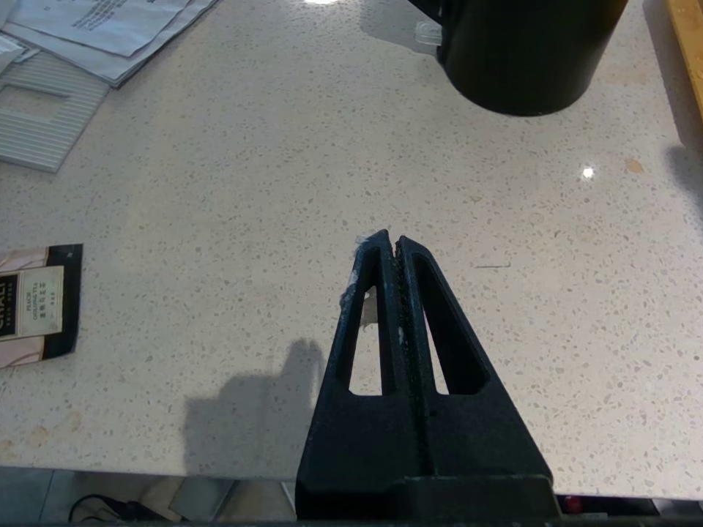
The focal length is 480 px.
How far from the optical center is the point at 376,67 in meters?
0.433

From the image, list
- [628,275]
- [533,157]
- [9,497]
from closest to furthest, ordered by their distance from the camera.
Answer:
[628,275]
[533,157]
[9,497]

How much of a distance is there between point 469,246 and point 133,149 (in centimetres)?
29.3

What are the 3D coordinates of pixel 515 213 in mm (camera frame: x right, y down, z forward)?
(126, -39, 361)

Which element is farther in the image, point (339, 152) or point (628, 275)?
point (339, 152)

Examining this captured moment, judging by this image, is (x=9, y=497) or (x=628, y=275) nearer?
(x=628, y=275)

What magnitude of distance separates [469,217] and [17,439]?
35.2cm

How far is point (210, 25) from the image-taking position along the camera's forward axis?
0.465 metres

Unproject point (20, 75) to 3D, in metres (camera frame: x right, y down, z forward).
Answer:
(-0.314, -0.178, 0.436)

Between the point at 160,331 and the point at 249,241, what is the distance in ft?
0.300

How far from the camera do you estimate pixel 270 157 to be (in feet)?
1.285

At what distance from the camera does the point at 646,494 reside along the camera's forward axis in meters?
0.276

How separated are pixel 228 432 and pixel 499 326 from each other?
195 millimetres

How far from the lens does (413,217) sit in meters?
0.363

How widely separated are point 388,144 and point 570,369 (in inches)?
8.77

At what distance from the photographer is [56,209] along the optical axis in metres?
0.379

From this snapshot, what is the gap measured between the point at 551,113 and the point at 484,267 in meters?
0.164

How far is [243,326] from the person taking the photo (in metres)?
0.329

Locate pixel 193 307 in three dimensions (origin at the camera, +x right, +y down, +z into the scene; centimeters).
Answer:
(-11.5, 3.1, 33.7)

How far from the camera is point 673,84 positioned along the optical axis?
1.352 ft

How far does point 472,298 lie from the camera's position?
0.332m

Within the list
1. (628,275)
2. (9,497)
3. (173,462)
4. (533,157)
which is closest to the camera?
(173,462)

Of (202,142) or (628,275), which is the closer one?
(628,275)
